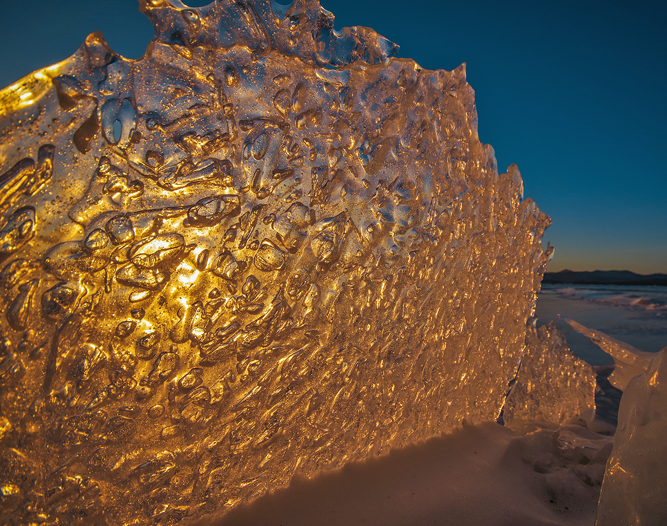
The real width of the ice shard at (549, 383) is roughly 0.30 meters.
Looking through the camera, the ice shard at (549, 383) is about 1.36 meters away.
